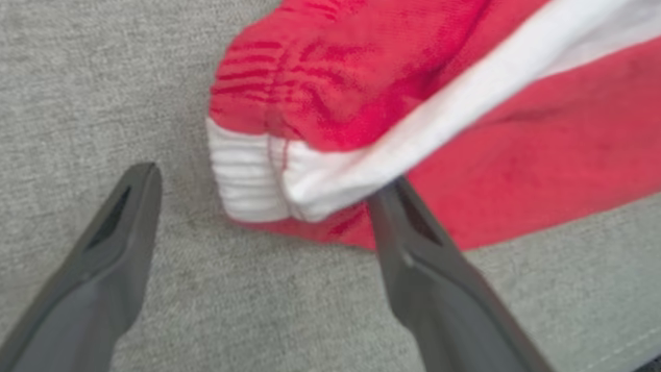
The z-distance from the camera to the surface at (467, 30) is 11 centimeters.
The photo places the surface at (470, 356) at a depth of 7 centimeters.
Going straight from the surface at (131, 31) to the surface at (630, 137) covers 13 centimeters.
